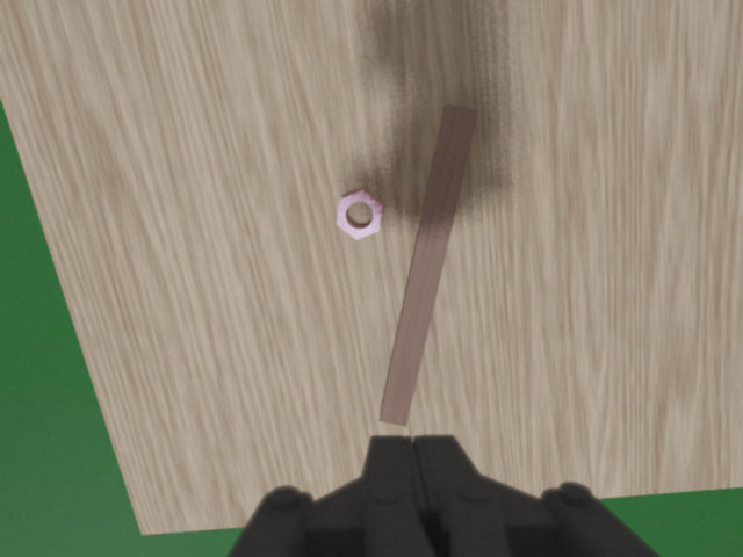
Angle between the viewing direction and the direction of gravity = 15 deg
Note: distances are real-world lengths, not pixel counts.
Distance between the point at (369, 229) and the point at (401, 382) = 101 millimetres
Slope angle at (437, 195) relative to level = 0 deg
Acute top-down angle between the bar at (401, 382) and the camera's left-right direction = 80 deg
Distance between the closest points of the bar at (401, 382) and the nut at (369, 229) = 23 millimetres
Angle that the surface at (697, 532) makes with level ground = 0 deg
